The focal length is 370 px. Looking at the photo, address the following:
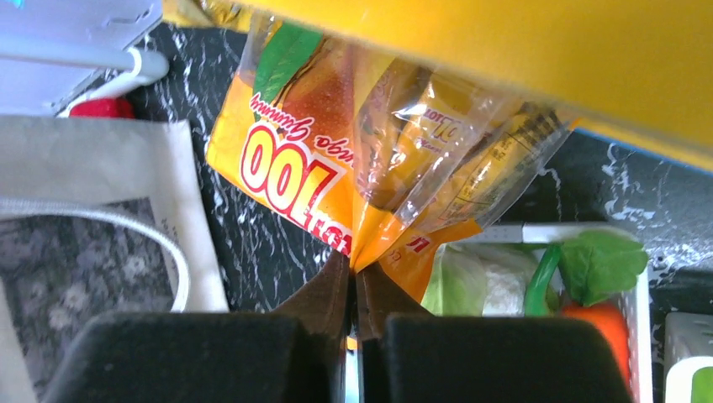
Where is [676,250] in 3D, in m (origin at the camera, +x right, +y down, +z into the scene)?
(0.236, 0.034, 0.266)

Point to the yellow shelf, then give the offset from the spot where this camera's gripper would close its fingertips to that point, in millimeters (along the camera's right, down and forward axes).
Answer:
(546, 50), offset (32, -43, -92)

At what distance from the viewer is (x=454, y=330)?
33 mm

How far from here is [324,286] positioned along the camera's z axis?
9.8cm

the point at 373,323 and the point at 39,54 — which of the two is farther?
the point at 39,54

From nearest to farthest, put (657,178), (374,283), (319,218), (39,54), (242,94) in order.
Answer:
(374,283), (319,218), (242,94), (657,178), (39,54)

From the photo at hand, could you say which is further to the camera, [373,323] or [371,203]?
[371,203]

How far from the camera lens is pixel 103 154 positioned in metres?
0.41

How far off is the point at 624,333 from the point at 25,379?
1.561 feet

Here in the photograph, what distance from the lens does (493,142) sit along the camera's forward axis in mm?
126

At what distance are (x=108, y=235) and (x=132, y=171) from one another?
8.2 centimetres

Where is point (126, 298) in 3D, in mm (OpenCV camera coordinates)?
(-266, 108, 417)

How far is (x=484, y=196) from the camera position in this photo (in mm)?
138

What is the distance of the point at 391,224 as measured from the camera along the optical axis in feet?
0.39

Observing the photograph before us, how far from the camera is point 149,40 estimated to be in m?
0.51

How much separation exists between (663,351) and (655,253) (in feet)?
0.24

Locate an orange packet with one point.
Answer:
(336, 143)

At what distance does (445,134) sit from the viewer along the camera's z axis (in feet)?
0.39
